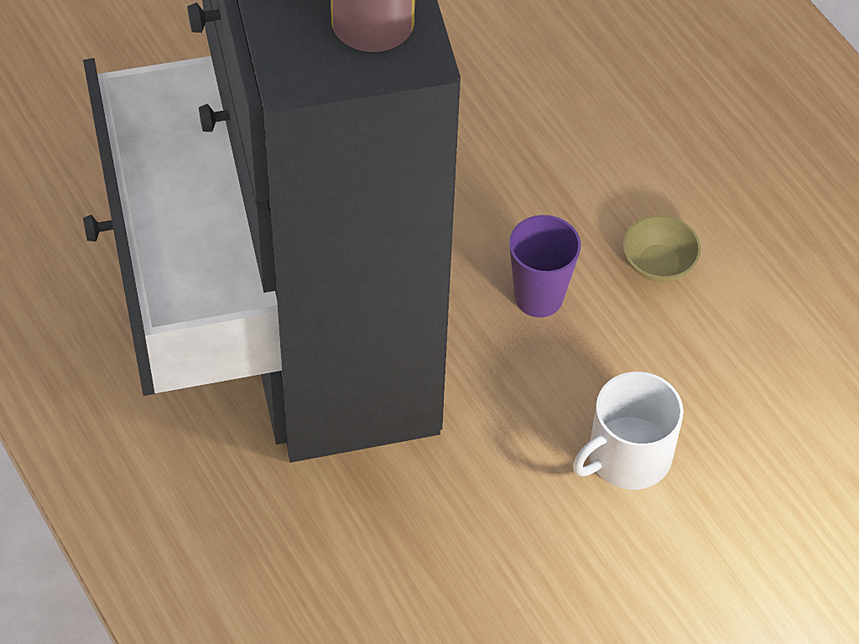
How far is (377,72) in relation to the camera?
1.785 m

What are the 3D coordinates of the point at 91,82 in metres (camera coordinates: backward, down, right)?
(-2.163, -0.246, -0.347)

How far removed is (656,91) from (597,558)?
0.635 m

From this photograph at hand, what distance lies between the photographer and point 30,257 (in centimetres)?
239.3

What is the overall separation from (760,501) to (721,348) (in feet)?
0.636

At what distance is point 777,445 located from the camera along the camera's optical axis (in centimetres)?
227.8

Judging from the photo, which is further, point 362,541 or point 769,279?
point 769,279

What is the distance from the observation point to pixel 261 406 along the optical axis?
90.21 inches

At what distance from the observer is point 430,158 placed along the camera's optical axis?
1860mm

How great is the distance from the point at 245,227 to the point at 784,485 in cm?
63.7

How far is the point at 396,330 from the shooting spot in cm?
208.3

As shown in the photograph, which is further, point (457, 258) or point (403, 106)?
point (457, 258)

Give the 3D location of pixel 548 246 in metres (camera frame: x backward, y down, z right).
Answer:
(-2.345, -0.084, 0.132)

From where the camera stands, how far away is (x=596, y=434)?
2.208 m

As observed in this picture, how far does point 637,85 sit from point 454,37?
0.762 ft

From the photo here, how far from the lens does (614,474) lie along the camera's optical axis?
7.310 feet

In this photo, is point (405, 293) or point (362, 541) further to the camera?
point (362, 541)

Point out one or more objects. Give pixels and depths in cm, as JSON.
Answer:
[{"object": "cup", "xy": [543, 262], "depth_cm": 236.7}]
